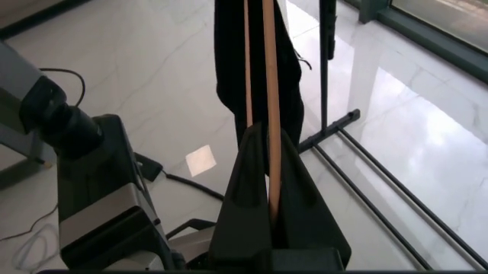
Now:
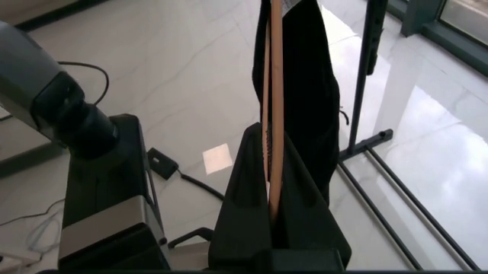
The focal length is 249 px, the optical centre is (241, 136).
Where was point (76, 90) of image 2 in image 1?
[59, 92]
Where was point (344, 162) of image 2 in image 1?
[319, 144]
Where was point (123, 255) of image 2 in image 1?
[121, 237]
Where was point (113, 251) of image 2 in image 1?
[112, 235]
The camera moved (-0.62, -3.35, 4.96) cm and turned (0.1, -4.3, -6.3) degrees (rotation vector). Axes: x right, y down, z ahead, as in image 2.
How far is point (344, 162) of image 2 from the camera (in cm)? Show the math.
Match in image 1: (319, 144)
Lens distortion: small
Without the rotation = (319, 144) rotated by (-0.1, 4.3, 6.3) degrees = (339, 154)
Disparity in y = 154 − 162 = -8 px, too small to triangulate
Depth ≈ 119.9 cm
